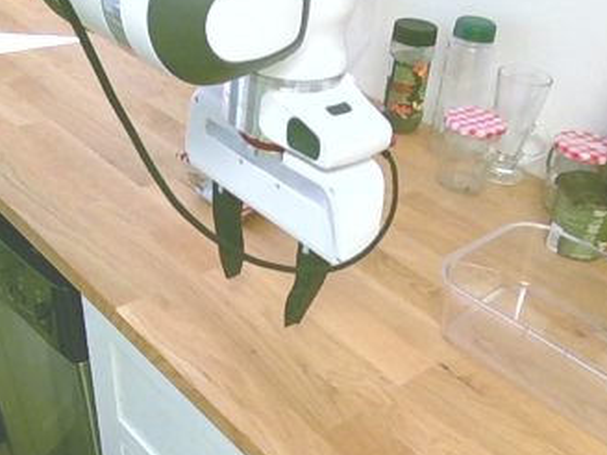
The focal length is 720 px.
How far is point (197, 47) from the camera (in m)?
0.41
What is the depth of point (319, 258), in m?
0.58
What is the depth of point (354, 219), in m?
0.52
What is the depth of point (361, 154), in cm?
50.5
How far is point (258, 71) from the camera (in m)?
0.45
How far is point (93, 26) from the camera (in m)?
0.46
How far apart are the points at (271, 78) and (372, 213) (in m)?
0.12
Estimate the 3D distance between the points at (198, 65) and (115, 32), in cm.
6.4
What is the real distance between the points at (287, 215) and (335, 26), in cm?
14.5
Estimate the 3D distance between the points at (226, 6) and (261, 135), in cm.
12.9
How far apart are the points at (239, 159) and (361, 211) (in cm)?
12.4
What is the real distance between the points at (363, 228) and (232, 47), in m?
0.17
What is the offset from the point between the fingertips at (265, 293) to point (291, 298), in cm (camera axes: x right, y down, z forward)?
2.6, 0.6, -4.6
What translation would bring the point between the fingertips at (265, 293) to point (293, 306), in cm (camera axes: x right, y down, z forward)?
2.7, 1.2, -4.4
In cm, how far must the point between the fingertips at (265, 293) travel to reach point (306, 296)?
6.0
